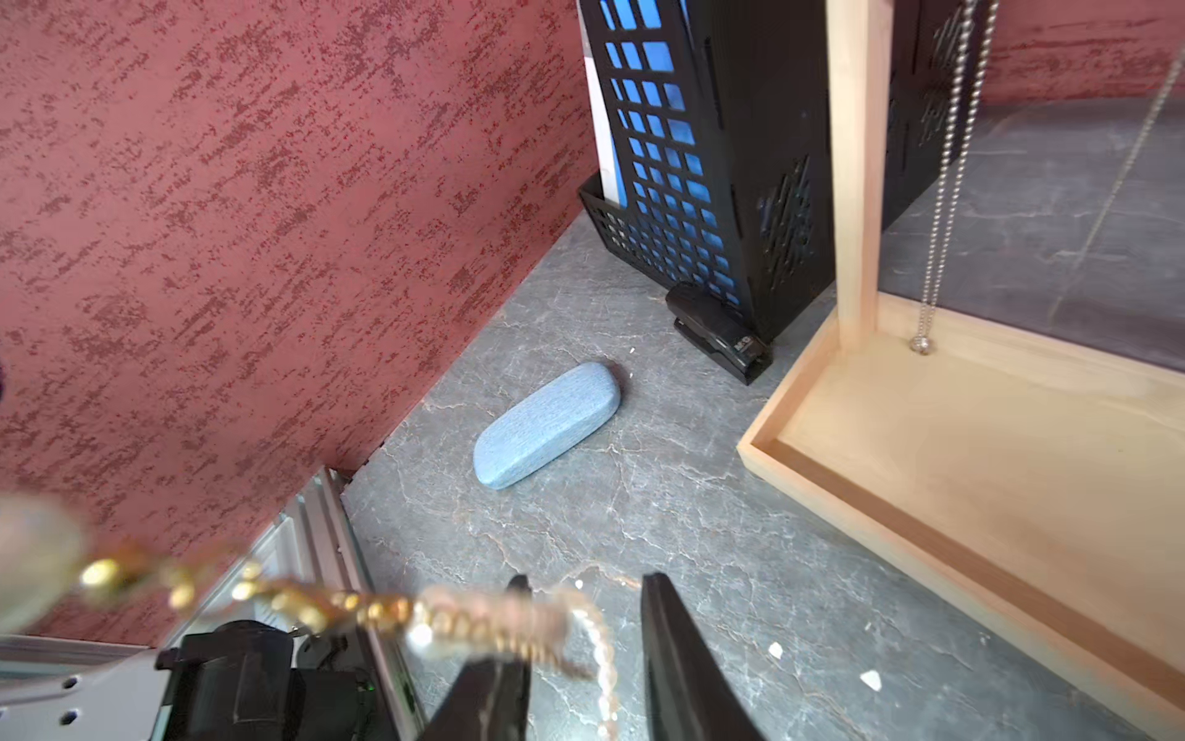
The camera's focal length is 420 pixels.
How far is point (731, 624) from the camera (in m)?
0.271
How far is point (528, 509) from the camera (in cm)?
38.8
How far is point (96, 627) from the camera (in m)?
0.500
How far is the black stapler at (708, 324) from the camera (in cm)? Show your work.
Actual size ≈ 10.5 cm
Edge pixels: (670, 289), (760, 372)
Size in pixels = √((760 - 670)² + (372 - 289)²) = 122 px
Depth = focal length · actual size / size in pixels = 420 · 10.5 / 122 = 36.1 cm
